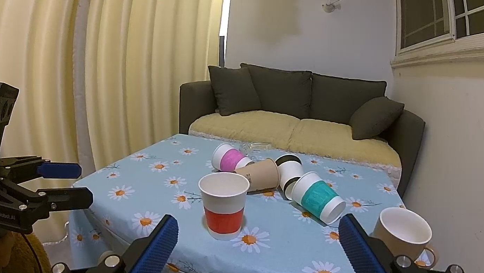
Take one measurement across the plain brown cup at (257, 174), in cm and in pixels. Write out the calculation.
Actual size ≈ 6.0 cm
Endpoints: (255, 162), (260, 190)
Size in the image = sqrt((260 - 255)^2 + (190 - 162)^2) = 28 px
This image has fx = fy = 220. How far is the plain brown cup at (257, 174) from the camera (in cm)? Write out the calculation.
Distance = focal length * actual size / size in the image = 220 * 6.0 / 28 = 47.1 cm
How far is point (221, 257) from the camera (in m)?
0.290
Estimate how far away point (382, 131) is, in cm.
100.4
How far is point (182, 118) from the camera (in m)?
1.179
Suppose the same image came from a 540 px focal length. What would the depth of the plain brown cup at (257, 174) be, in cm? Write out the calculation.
Distance = focal length * actual size / size in the image = 540 * 6.0 / 28 = 115.7 cm
